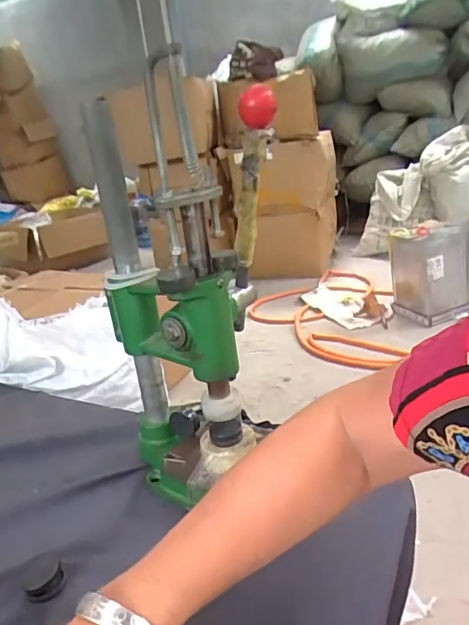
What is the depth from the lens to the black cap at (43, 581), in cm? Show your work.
Opposite edges: (43, 553), (43, 602)
Physical span parallel to the image plane ≈ 4.1 cm
Apparent span = 602 - 553 = 49 px
Focal length ≈ 500 px
Distance from the camera = focal length · physical span / apparent span = 500 · 4.1 / 49 = 41.8 cm
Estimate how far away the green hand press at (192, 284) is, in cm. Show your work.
Opposite edges: (151, 52), (204, 496)
Physical span parallel to the image plane ≈ 44.7 cm
Apparent span = √((204 - 151)² + (496 - 52)²) = 447 px
Distance from the camera = focal length · physical span / apparent span = 500 · 44.7 / 447 = 50.0 cm
